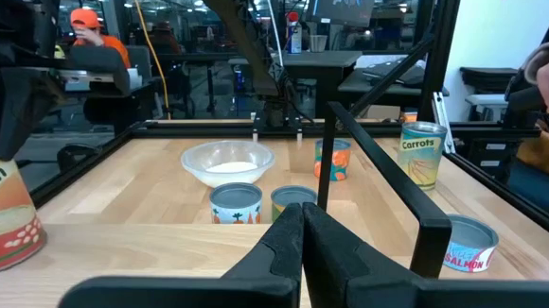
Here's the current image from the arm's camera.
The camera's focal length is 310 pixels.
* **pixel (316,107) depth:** 1.11 meters.
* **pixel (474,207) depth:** 0.45 meters.
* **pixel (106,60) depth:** 0.27 meters.
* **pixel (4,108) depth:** 0.25 meters.
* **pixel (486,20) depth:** 2.60 meters.
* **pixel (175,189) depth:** 0.51 meters.
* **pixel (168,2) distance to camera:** 3.26 meters.
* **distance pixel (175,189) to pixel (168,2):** 3.36 meters.
